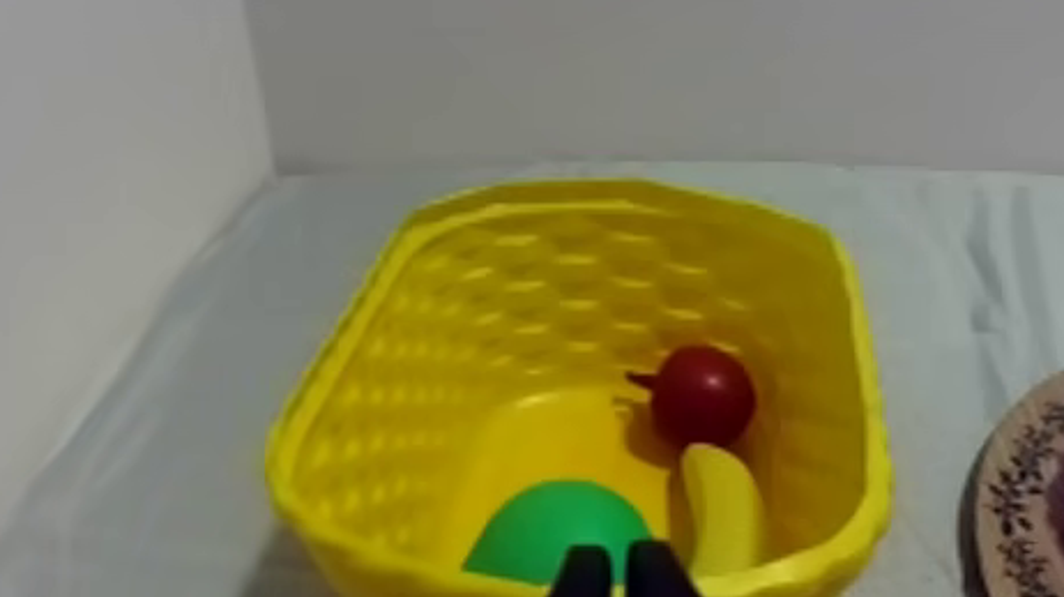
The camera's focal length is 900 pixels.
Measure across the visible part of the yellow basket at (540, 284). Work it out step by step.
Physical size: about 19.3 cm
Edges: (269, 468), (878, 399)
Size in pixels = sqrt((878 - 269)^2 + (468 - 399)^2) = 613 px
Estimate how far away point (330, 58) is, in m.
0.658
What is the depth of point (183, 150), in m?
0.567
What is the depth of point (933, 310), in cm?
48.4
